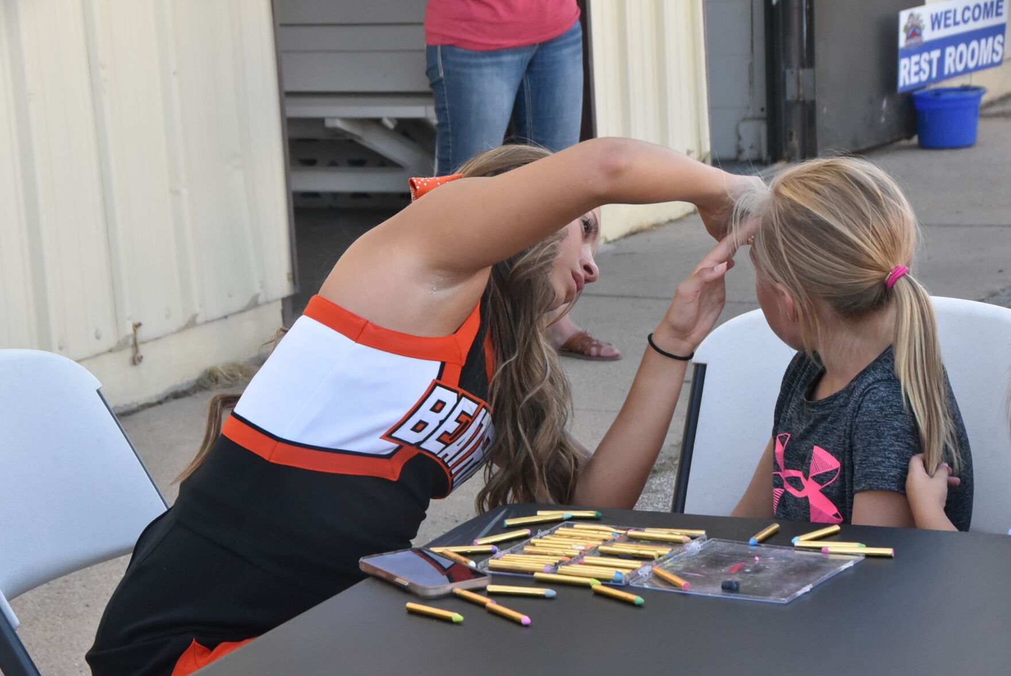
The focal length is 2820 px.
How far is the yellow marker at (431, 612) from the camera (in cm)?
283.3
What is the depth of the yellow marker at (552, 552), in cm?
298.7
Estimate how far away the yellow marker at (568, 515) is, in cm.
313.0
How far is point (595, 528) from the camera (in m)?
3.071
